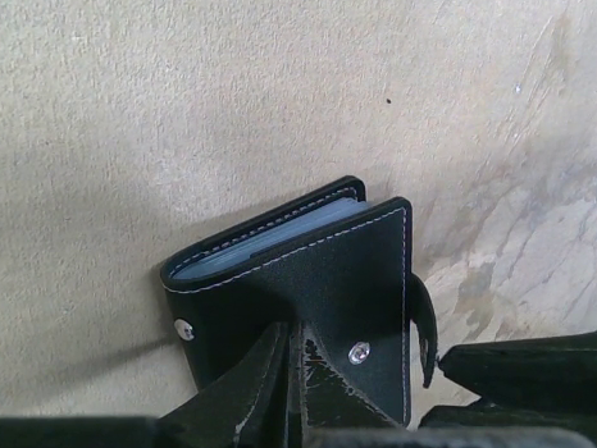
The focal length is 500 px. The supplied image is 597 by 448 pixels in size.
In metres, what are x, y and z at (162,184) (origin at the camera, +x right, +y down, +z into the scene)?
(-0.035, -0.010, 0.129)

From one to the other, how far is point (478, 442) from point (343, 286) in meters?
0.12

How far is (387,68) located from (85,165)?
3.67 inches

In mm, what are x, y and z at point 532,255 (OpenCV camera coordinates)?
(122, 16, 254)

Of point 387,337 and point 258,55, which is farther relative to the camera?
point 387,337

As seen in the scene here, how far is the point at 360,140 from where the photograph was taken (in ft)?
0.53

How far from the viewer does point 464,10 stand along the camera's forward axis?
0.17m

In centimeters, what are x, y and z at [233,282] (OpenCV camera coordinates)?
(-1.7, 1.6, 13.3)

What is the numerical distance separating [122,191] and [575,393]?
0.14m

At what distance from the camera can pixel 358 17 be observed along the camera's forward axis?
144 millimetres

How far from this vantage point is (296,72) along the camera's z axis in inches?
5.47

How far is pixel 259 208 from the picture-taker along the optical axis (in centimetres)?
14.8

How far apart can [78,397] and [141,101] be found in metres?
0.08

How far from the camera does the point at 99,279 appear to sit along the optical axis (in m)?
0.13

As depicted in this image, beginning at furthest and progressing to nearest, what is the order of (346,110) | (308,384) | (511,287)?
(511,287)
(346,110)
(308,384)

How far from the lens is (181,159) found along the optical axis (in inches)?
5.10

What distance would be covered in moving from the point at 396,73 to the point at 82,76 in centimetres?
9.3

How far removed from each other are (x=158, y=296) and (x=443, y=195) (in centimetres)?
11.5

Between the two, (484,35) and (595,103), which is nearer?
(484,35)

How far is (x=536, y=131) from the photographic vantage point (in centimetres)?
21.4

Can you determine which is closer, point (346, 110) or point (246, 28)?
point (246, 28)

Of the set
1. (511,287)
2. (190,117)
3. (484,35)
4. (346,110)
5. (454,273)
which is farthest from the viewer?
(511,287)

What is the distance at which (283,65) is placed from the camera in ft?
0.45
